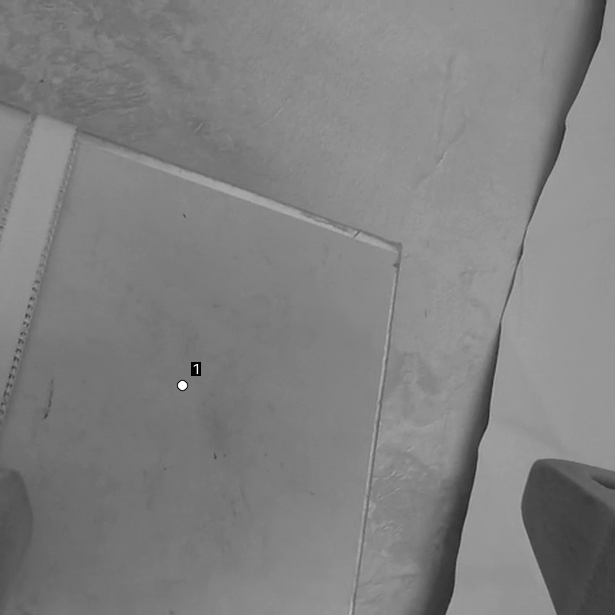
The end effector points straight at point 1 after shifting 2.1 cm to the left and 0.2 cm up.
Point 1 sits 12.0 cm from the camera.
